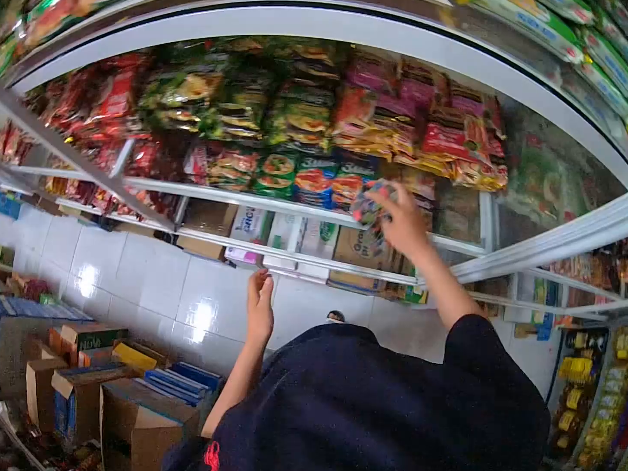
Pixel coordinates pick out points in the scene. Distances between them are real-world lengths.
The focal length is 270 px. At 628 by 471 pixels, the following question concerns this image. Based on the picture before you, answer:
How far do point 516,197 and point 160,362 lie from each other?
1.381 meters

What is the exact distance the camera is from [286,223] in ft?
3.278

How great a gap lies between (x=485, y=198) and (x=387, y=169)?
0.361m

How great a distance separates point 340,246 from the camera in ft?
3.291

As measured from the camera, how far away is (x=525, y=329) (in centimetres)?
115.8

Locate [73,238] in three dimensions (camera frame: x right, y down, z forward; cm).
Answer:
(-165.9, 0.3, 127.2)

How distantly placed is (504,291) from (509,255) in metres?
0.775

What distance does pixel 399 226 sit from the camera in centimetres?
40.3

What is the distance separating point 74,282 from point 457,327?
76.99 inches

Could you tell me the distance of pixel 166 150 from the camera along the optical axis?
0.761 m

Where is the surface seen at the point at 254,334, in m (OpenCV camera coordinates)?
(-0.089, 0.152, 0.380)

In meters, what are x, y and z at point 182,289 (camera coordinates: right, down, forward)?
(-0.702, 0.286, 1.272)

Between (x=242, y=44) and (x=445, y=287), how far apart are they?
53.9 centimetres

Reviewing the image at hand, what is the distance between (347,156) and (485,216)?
0.390 m

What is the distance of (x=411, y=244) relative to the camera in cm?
39.5

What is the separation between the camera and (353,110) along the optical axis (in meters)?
0.419

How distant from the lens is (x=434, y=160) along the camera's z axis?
474 mm

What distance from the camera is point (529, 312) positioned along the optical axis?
99.4 cm
